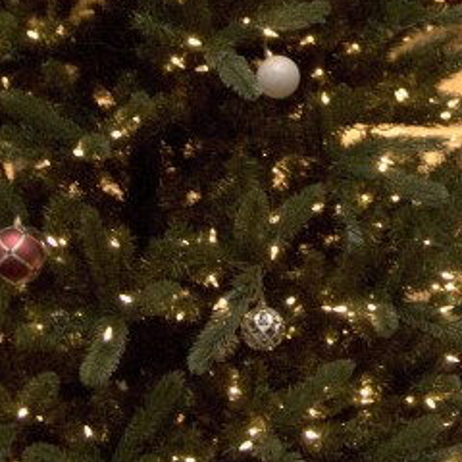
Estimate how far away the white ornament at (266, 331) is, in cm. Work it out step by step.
Endpoints: (263, 305), (263, 352)
Real size ≈ 6.9 cm
Size in pixels = 352 - 305 = 47 px
Focal length ≈ 1840 px
Depth = focal length · real size / size in pixels = 1840 · 6.9 / 47 = 270.1 cm
